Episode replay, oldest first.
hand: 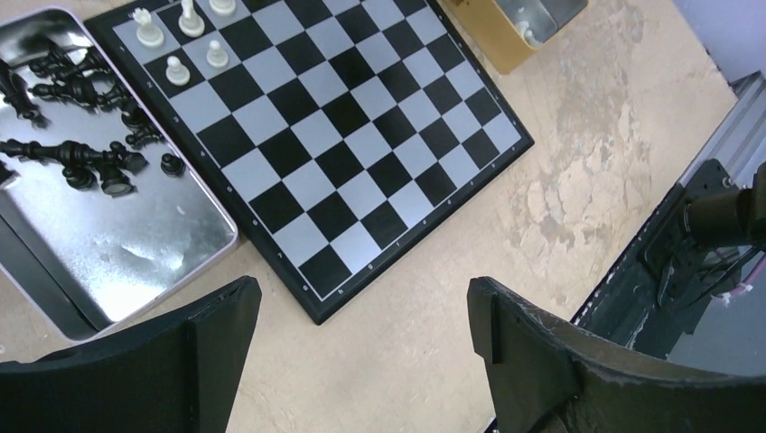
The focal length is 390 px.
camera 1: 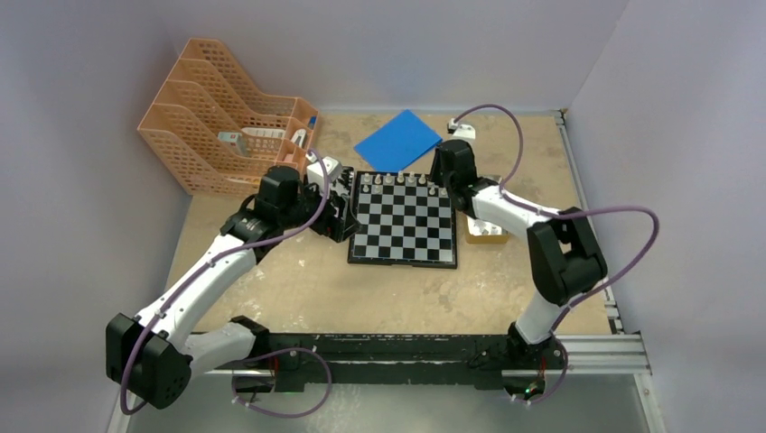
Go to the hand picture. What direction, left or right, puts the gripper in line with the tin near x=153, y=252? left
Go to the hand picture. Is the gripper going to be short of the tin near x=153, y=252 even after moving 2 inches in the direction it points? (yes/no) yes
